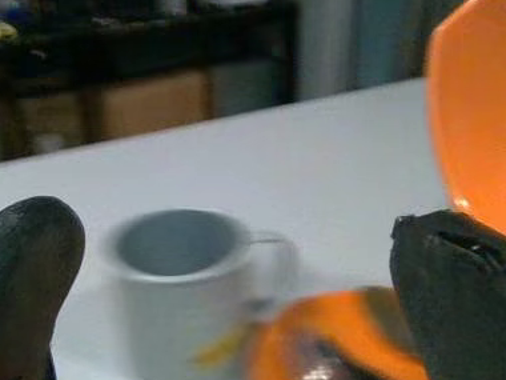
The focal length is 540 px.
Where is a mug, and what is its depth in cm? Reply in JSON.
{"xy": [175, 290], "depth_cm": 28.2}
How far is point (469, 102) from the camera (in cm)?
22.4
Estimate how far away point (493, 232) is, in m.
0.079
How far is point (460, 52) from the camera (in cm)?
22.1
